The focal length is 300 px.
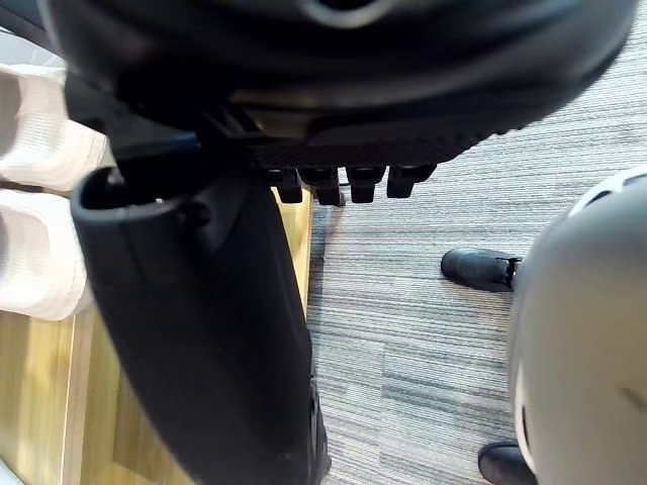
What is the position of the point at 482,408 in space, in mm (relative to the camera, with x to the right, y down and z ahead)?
(252, 269, 501)

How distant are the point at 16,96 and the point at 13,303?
6.41 inches

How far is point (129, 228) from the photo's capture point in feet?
0.139

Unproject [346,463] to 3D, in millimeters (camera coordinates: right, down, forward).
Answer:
(32, 419, 584)

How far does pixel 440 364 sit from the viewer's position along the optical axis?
53.4 cm

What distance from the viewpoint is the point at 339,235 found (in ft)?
2.100

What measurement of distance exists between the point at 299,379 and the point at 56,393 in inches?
10.70

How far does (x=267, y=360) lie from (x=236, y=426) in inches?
0.58

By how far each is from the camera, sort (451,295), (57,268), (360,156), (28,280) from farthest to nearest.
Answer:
(451,295) → (28,280) → (57,268) → (360,156)

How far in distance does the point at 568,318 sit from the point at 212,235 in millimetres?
163

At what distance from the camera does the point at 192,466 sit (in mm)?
63

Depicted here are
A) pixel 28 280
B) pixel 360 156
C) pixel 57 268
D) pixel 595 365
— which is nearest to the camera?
pixel 360 156

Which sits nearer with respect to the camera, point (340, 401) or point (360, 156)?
point (360, 156)

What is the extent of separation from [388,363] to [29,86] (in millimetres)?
593

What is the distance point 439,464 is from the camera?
519 millimetres

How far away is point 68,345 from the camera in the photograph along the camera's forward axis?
0.746 ft

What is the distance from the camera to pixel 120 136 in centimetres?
5.1

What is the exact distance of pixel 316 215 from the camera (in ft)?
2.185

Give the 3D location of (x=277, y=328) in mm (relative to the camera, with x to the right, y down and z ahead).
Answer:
(-11, 17, 61)

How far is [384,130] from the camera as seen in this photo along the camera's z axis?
5.2 centimetres

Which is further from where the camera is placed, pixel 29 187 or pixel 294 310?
pixel 29 187

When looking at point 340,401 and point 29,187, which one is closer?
point 29,187
